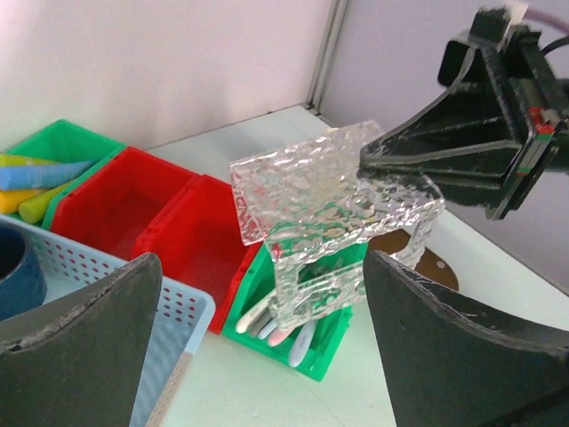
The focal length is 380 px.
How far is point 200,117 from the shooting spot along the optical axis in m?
0.73

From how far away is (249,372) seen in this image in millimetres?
425

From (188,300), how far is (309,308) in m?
0.19

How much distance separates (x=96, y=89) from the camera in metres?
0.56

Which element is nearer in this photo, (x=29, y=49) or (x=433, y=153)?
(x=433, y=153)

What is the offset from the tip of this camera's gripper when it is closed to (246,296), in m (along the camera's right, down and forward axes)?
(-0.033, 0.072, 0.272)

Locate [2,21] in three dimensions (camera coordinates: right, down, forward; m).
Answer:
(-0.333, -0.226, 0.431)

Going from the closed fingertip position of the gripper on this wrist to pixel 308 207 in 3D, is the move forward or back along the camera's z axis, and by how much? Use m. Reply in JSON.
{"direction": "forward", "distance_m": 0.064}

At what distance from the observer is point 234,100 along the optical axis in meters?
0.77

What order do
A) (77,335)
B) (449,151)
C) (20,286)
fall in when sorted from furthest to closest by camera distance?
(20,286) > (449,151) > (77,335)

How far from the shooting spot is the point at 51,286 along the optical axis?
17.47 inches

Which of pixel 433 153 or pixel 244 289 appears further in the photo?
pixel 244 289

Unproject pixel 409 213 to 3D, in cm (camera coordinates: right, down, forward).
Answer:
(6.7, 0.0, 20.9)

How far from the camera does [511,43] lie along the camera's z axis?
24.2cm

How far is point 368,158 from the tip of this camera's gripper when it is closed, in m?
0.11

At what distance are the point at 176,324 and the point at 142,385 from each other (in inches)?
2.83

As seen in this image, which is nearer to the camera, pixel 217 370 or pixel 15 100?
pixel 217 370

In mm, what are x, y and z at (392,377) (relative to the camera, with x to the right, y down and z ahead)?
(33, 50, 118)

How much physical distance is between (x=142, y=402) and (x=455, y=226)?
558 millimetres

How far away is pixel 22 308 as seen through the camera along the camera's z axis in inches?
15.41

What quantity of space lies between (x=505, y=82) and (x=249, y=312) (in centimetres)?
31.3

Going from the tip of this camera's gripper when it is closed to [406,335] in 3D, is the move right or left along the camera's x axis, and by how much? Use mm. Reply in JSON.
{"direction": "right", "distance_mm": 42}

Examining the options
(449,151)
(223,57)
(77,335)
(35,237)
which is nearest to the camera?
(77,335)

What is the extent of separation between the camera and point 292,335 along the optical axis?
418 millimetres

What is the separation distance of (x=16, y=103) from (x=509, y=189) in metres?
0.58

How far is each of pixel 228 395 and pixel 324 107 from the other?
2.332 ft

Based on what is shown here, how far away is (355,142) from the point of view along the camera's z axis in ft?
0.80
